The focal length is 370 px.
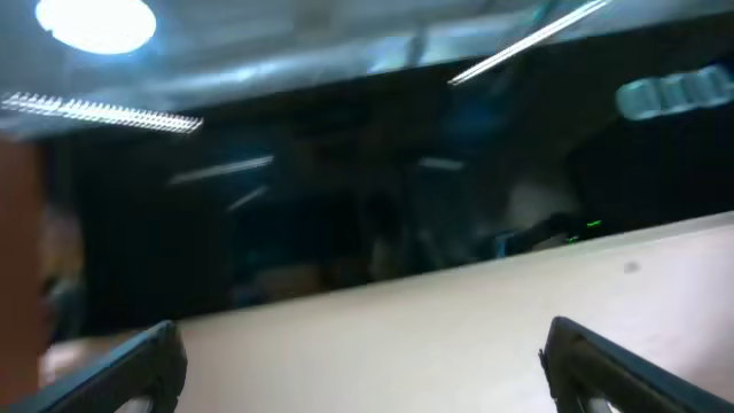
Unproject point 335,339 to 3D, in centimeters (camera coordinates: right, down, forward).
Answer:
(-6.2, 23.3, 66.0)

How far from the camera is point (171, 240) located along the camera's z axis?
729 mm

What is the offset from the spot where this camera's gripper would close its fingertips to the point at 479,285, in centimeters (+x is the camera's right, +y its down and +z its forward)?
(19.8, 10.6, 57.5)

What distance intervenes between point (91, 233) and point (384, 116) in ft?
2.064

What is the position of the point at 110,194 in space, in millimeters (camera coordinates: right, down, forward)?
(-521, -26, 739)

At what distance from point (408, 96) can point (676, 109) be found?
0.578 metres

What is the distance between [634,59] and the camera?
80.9cm

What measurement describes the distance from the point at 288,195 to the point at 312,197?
0.049 metres

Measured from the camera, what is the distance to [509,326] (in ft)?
2.161

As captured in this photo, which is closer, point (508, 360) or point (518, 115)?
point (508, 360)

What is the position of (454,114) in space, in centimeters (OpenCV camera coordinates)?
(17.8, -19.7, 78.6)

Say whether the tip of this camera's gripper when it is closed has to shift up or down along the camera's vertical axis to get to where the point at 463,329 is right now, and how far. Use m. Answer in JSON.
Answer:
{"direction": "down", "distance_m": 0.183}

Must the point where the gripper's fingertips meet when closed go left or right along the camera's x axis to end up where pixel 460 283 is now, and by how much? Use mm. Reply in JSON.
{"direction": "right", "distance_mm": 163}

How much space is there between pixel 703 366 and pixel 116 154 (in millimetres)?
1168

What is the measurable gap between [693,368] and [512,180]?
0.449 meters

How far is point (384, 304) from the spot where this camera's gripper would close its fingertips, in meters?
0.590

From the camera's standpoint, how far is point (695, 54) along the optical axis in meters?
0.810

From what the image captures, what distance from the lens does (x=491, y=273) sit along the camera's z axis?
0.674 metres

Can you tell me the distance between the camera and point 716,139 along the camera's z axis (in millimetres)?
782

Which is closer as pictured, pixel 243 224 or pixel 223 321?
pixel 223 321

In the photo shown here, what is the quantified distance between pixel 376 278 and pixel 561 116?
52.0 centimetres

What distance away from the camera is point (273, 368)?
2.143 ft

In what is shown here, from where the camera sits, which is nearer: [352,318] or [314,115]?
[352,318]

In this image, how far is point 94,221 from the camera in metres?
0.728

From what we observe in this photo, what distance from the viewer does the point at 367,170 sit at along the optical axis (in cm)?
76.4
